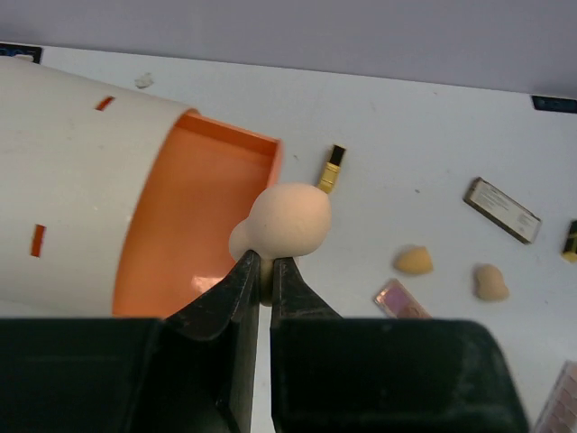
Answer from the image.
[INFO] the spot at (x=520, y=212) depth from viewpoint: 0.58 m
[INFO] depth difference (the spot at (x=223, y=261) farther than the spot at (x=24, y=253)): 0.08 m
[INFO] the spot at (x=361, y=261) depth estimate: 0.53 m
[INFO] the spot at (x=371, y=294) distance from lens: 0.51 m
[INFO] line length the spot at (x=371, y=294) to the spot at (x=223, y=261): 0.28 m
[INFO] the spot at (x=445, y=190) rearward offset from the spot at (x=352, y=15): 0.08 m
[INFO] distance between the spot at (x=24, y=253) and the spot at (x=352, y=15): 0.50 m
